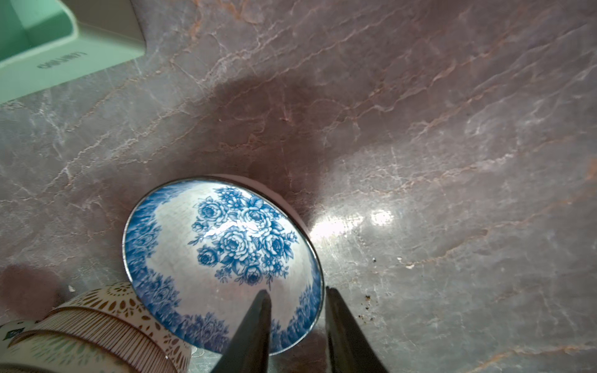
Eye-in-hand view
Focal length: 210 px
What's the left-right separation from the fingertips to the blue-white rose bowl seen at (x=222, y=252)? Answer in centimeters. Roughly is fine. Left 6 cm.
